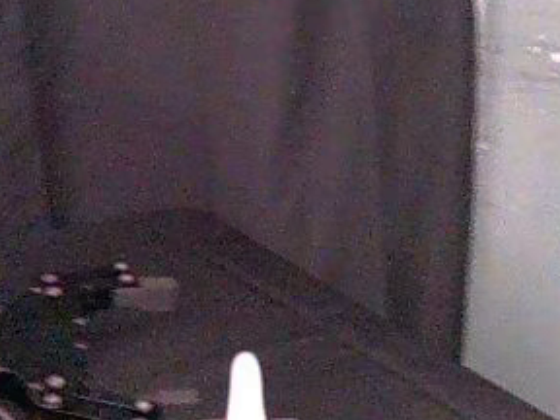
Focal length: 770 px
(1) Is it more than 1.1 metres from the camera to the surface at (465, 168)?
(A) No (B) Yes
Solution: A
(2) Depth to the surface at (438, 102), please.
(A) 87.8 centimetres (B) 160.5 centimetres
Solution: A
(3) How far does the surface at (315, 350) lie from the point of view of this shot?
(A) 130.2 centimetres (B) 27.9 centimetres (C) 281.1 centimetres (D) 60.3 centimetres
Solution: D
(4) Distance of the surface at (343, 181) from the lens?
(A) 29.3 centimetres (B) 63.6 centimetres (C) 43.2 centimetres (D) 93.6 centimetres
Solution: D
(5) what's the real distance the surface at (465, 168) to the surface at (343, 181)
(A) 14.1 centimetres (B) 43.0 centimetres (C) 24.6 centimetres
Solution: A
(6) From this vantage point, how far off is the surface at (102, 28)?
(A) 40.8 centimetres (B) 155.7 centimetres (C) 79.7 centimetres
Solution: C
